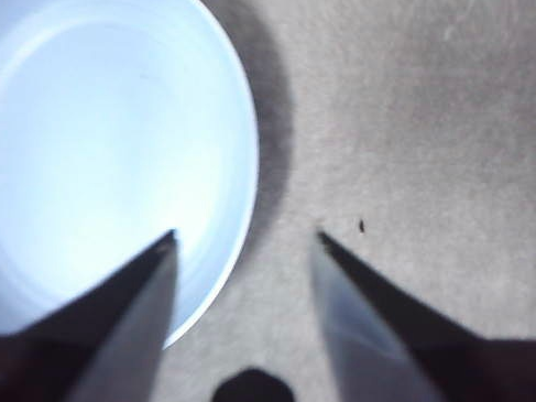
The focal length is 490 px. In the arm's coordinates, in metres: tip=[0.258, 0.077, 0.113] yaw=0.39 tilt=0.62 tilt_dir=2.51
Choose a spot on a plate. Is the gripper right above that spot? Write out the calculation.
Plate: at (84, 125)
Spot straight below the gripper: (326, 245)
Error right in the picture ≈ -0.128 m
Error up in the picture ≈ 0.059 m
Picture right, in the arm's axes = (cos(yaw), sin(yaw)) = (cos(0.39), sin(0.39)) = (0.925, 0.380)
Picture up, in the arm's axes = (-sin(yaw), cos(yaw)) = (-0.380, 0.925)
Move = error right * picture right + error up * picture up = -0.128 * (0.925, 0.380) + 0.059 * (-0.380, 0.925) = (-0.141, 0.006) m
New position = tip + move = (0.258, 0.077) + (-0.141, 0.006) = (0.117, 0.083) m
Length of the move = sqrt((-0.141)^2 + 0.006^2) = 0.141 m
Lined up (within 0.02 m)? 0.141 >= 0.02, so no
